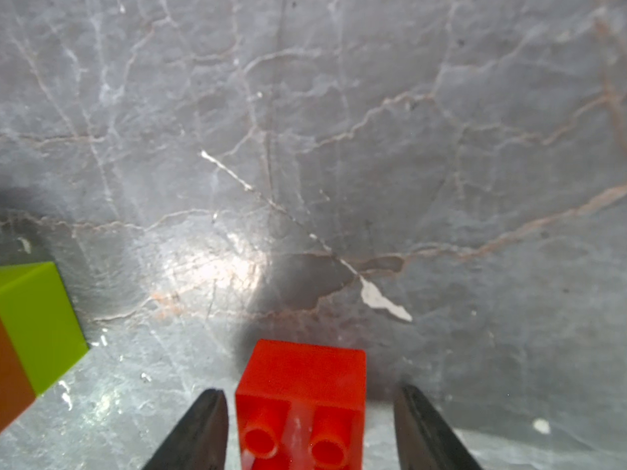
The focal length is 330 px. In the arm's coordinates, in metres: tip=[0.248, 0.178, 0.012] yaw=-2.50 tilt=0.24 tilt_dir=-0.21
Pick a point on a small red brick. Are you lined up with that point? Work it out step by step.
Small red brick: at (302, 406)
Spot straight below the gripper: (312, 404)
Error right in the picture ≈ 0.000 m
Error up in the picture ≈ 0.010 m
Picture right, in the arm's axes = (cos(yaw), sin(yaw)) = (cos(-2.50), sin(-2.50)) = (-0.801, -0.598)
Picture up, in the arm's axes = (-sin(yaw), cos(yaw)) = (0.598, -0.801)
Move = error right · picture right + error up · picture up = 0.000 · (-0.801, -0.598) + 0.010 · (0.598, -0.801) = (0.006, -0.008) m
Target = tip + move = (0.248, 0.178) + (0.006, -0.008) = (0.254, 0.170) m
Distance to move = √(0.006² + (-0.008)²) = 0.010 m
Lined up (within 0.02 m)? 0.010 < 0.02, so yes
